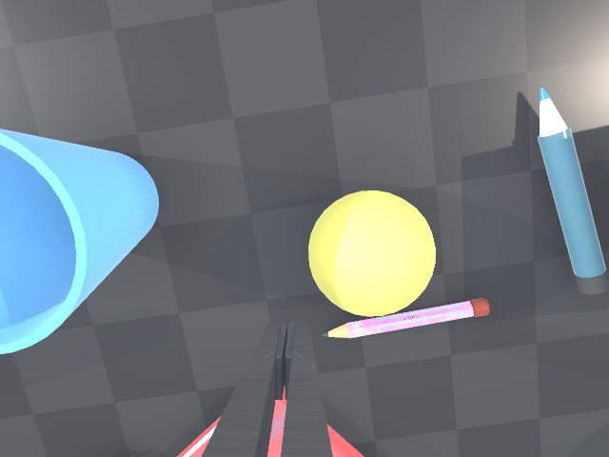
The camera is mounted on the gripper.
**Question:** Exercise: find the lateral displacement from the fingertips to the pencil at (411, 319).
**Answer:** 0.061 metres to the right

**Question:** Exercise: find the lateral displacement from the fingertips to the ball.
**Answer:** 0.032 metres to the right

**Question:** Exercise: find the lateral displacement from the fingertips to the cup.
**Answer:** 0.115 metres to the left

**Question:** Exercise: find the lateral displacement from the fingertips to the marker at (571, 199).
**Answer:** 0.134 metres to the right

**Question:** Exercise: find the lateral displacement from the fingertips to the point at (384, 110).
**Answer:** 0.044 metres to the right

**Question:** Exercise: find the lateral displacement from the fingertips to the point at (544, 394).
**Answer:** 0.143 metres to the right

